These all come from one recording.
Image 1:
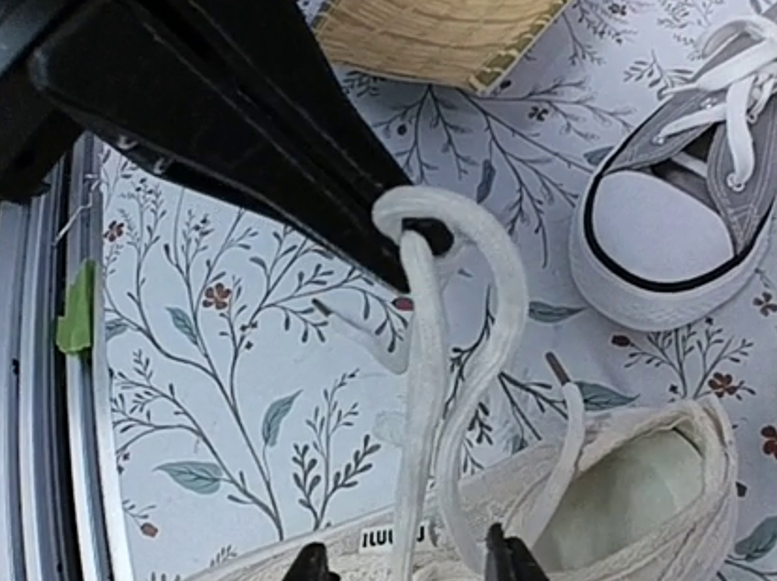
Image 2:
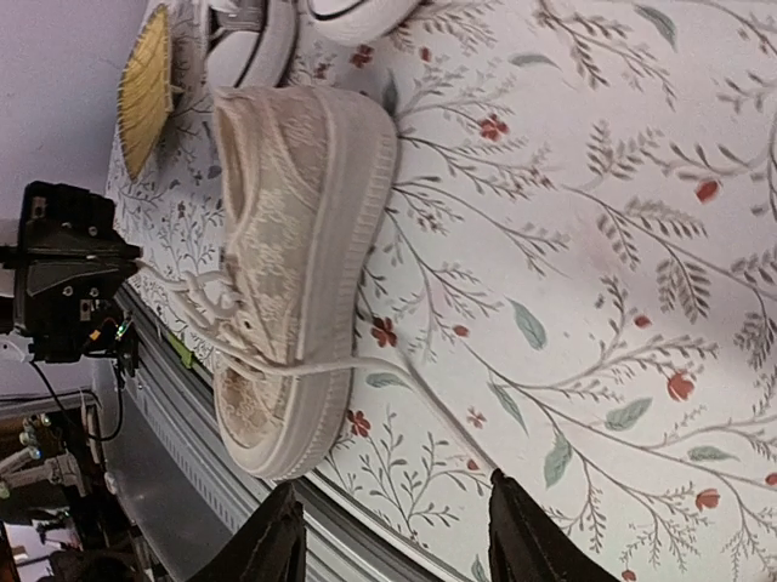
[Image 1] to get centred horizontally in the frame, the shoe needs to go left.
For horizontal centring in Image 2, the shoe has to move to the right.
